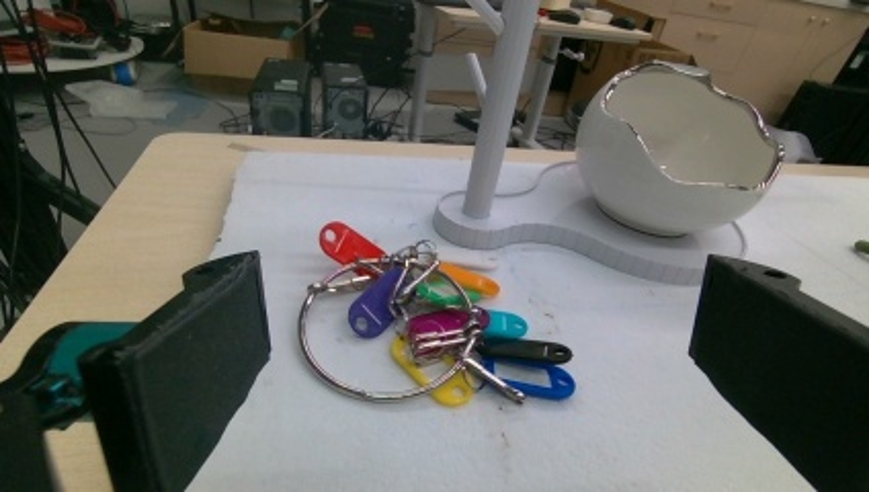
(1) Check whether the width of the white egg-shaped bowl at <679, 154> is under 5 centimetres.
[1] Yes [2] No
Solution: [2] No
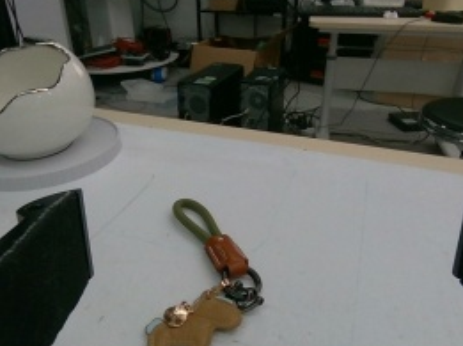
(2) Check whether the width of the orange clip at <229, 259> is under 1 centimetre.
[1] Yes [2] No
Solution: [2] No
